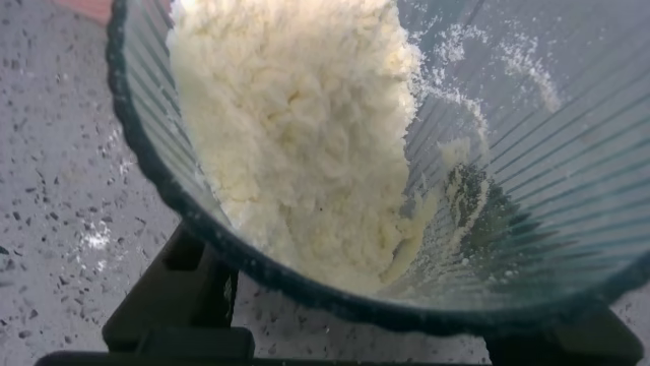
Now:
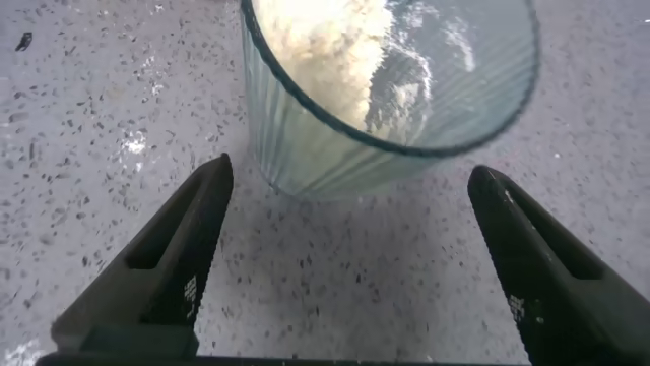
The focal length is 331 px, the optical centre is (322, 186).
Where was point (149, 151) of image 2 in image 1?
[115, 246]
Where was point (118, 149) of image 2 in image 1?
[76, 246]
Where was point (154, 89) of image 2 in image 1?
[122, 167]
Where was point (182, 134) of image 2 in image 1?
[154, 222]
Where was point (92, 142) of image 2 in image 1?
[44, 238]
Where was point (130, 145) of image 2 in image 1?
[91, 240]
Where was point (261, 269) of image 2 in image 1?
out of view
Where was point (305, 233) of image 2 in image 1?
[301, 335]
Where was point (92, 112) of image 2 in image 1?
[45, 200]
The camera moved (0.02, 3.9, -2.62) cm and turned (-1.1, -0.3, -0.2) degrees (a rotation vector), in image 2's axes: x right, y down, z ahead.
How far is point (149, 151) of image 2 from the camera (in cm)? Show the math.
Same point in image 1: (115, 246)
Lens distortion: small
With the camera's turn undone = (115, 246) rotated by (1.1, 0.3, 0.2) degrees = (118, 239)
Disparity in y = 239 - 151 = 88 px
Pixels from centre = 239 - 186 = 53 px
Depth = (focal length * move down - pixels from centre * move ahead) / disparity = (331 * 3.9 - 53 * (-2.62)) / 88 = (1290.9 - (-138.86)) / 88 = 1429.76 / 88 = 16.2 cm
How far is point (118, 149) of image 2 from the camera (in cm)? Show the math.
Same point in image 1: (76, 246)
Lens distortion: small
With the camera's turn undone = (76, 246) rotated by (1.1, 0.3, 0.2) degrees = (79, 238)
Disparity in y = 238 - 149 = 89 px
Pixels from centre = 238 - 186 = 52 px
Depth = (focal length * move down - pixels from centre * move ahead) / disparity = (331 * 3.9 - 52 * (-2.62)) / 89 = (1290.9 - (-136.24)) / 89 = 1427.14 / 89 = 16.0 cm
